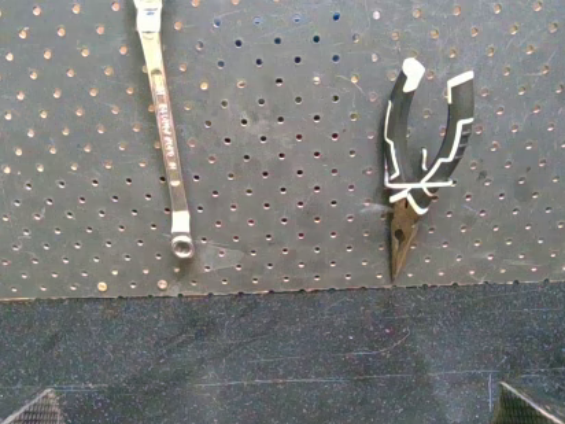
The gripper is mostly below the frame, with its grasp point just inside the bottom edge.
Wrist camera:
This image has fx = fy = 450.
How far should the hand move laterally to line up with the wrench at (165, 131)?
Left 0.085 meters.
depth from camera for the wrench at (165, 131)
0.308 meters.
